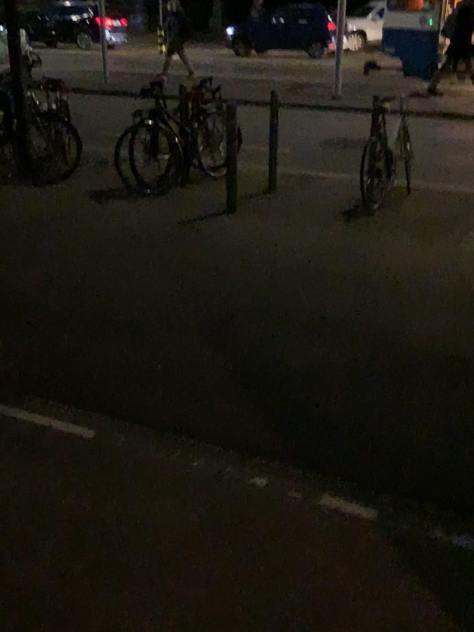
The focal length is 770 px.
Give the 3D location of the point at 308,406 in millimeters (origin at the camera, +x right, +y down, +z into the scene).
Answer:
(318, 400, 3400)

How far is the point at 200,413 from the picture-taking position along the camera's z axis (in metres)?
3.32

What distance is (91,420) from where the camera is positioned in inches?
117

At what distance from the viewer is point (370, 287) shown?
493 centimetres

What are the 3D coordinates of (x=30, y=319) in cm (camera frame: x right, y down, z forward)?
(-116, 2, 425)

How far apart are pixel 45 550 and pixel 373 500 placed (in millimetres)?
1083

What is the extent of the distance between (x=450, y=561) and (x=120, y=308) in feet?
8.85

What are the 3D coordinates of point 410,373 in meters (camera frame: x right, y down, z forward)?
(0.84, 0.28, 3.75)

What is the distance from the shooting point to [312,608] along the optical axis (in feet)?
6.62

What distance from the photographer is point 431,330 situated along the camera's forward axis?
4285 mm

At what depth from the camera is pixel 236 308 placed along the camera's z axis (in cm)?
451

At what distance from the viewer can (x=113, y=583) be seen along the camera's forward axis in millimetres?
2090

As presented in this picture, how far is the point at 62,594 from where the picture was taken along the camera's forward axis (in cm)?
204

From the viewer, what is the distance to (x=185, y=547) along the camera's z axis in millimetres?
2246
